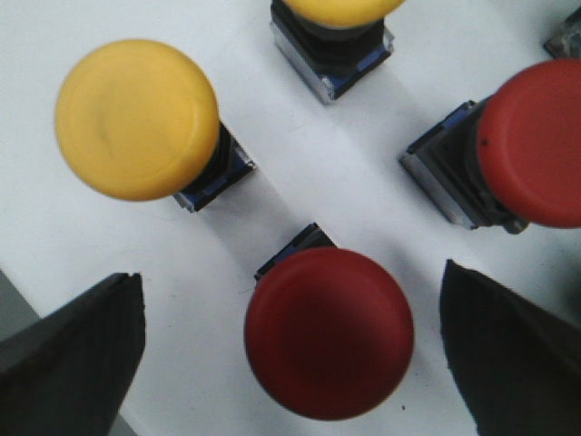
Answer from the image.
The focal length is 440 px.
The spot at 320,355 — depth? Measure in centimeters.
9.8 centimeters

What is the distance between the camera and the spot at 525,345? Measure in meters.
0.076 meters

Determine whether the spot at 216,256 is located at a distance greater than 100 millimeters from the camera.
yep

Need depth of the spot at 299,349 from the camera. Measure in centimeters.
9.8 centimeters

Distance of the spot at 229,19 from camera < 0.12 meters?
nope

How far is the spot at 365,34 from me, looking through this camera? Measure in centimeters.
13.3 centimeters

